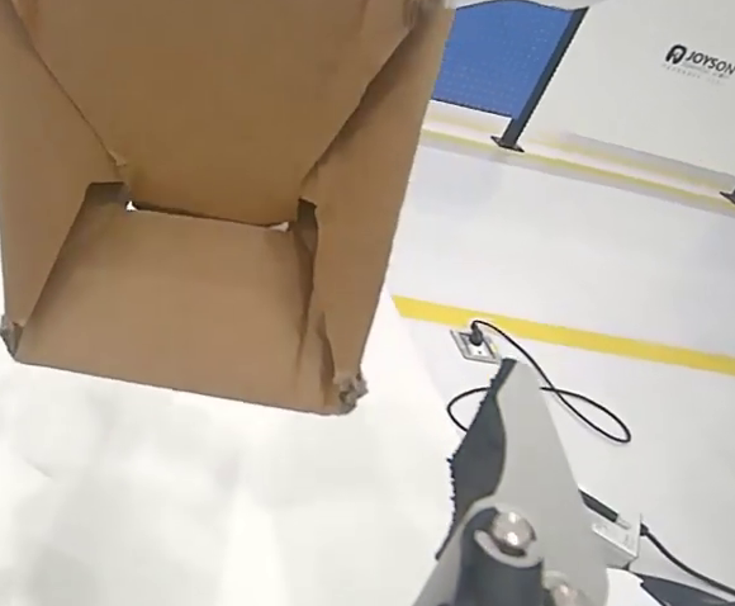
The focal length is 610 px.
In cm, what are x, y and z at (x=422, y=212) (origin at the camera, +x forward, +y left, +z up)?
(249.9, -20.0, 34.4)

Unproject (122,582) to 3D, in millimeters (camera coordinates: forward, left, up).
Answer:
(278, 118, -141)

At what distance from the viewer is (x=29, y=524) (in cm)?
27.6

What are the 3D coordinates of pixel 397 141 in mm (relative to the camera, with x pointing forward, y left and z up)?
(109, -5, 27)

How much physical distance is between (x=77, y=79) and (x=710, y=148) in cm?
429.7

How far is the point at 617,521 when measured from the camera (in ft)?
4.441

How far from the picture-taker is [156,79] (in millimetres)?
103

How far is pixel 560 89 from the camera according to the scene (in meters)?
3.512

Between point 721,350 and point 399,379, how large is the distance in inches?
84.62

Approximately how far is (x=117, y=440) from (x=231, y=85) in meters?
0.297

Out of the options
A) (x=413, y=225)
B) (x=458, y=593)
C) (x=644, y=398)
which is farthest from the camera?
(x=413, y=225)

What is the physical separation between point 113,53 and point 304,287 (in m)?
0.060

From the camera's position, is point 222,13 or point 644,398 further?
point 644,398

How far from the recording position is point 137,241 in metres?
0.127

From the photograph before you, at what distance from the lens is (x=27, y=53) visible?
3.83 inches

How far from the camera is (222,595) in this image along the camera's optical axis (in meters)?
0.300

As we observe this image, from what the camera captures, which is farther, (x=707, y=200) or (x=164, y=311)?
(x=707, y=200)

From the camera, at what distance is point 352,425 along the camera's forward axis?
453 mm

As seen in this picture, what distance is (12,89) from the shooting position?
0.097 meters

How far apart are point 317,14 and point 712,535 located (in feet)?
5.756

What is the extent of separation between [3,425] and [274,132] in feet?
0.979

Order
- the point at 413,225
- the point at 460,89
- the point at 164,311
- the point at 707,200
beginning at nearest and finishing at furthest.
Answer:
the point at 164,311, the point at 413,225, the point at 460,89, the point at 707,200
